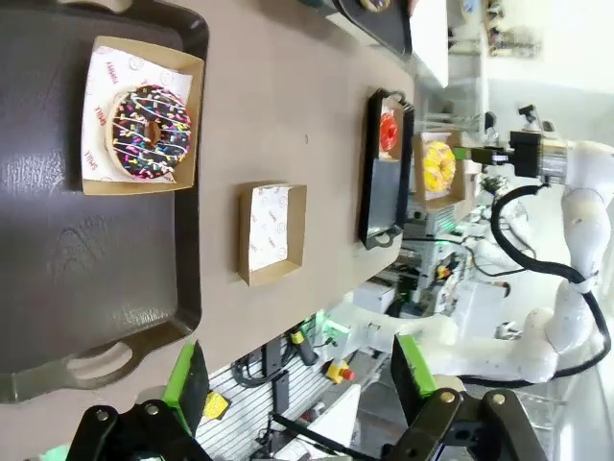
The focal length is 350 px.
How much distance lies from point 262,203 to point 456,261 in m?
2.527

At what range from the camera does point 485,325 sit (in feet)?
8.395

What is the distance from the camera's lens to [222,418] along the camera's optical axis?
28.40 inches

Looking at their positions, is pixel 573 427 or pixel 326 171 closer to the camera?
pixel 326 171

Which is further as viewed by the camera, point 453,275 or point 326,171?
point 453,275

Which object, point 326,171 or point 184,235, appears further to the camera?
point 326,171

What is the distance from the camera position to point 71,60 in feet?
0.800

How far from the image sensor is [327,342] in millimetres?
1048

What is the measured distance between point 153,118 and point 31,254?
17.6cm

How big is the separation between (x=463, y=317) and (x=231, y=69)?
2.803 meters

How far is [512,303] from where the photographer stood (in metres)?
3.621

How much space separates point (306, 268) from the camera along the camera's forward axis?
25.91 inches

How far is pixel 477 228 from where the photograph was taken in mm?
2798

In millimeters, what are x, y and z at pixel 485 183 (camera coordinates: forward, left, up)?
(2650, -1516, 430)

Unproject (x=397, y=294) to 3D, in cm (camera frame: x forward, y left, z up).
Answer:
(273.8, -74.3, -48.4)

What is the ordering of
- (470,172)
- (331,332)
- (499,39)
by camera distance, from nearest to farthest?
1. (331,332)
2. (470,172)
3. (499,39)

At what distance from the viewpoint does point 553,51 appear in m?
3.137

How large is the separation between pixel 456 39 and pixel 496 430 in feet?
15.377

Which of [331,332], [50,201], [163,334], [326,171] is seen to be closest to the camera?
[50,201]

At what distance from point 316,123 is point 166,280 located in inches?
14.68

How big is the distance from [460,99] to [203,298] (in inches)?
173.70

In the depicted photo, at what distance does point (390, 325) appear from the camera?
3.336ft

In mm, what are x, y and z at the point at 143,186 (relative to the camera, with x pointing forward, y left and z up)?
(321, 164, 48)
